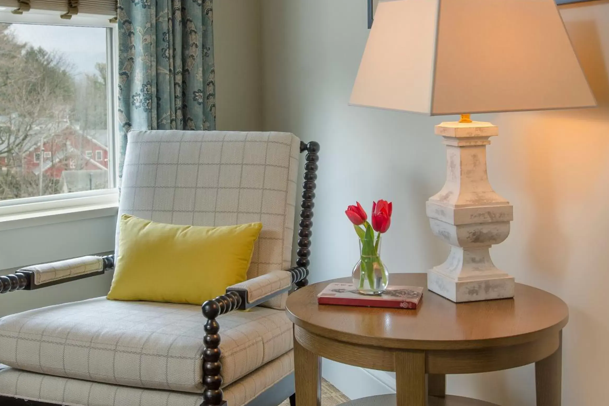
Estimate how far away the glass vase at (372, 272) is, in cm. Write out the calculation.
Endpoints: (372, 255), (372, 295)
Real size: about 9.7 cm
Apparent size = 295 - 255 = 40 px
Focal length: about 730 px
Distance from the camera = focal length * real size / apparent size = 730 * 9.7 / 40 = 177.0 cm
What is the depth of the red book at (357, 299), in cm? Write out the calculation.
Endpoints: (319, 292), (421, 298)
Real size: about 24.5 cm
Apparent size = sqrt((421 - 319)^2 + (298 - 292)^2) = 102 px
Distance from the camera = focal length * real size / apparent size = 730 * 24.5 / 102 = 175.3 cm
